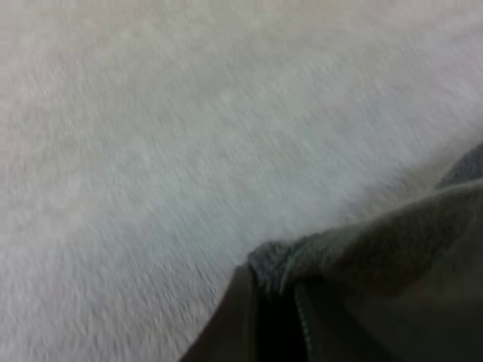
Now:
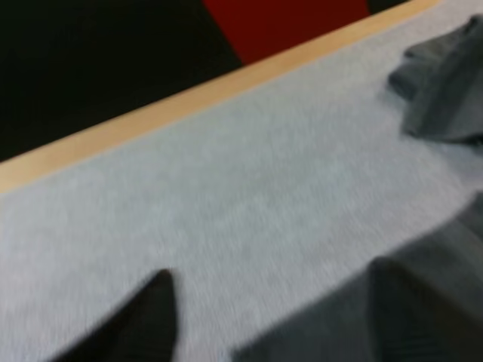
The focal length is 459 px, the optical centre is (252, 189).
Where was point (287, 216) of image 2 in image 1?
[175, 40]
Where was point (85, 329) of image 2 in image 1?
out of view
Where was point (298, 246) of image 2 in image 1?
[187, 75]
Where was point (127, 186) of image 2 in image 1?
out of view
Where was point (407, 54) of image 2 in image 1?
out of view
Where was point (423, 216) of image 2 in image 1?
[342, 29]
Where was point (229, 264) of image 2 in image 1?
[101, 102]
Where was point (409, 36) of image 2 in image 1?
out of view
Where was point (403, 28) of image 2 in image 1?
out of view
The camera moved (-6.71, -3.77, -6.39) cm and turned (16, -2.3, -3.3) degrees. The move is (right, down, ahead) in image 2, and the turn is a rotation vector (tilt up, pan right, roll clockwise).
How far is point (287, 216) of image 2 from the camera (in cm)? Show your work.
Same point in image 1: (175, 40)
Lens distortion: small
Without the rotation = (175, 40) rotated by (-16, 2.3, 3.3) degrees = (202, 170)
Disparity in x = 202 - 287 = -85 px
Pixels from centre = 202 - 252 = -50 px
Depth = (focal length * move right - pixels from centre * move ahead) / disparity = (459 * (-6.71) - (-50) * (-6.39)) / (-85) = (-3079.89 - 319.5) / (-85) = -3399.39 / (-85) = 40.0 cm
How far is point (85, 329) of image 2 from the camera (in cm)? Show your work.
Same point in image 1: out of view, so can't triangulate
Estimated depth: about 35.7 cm
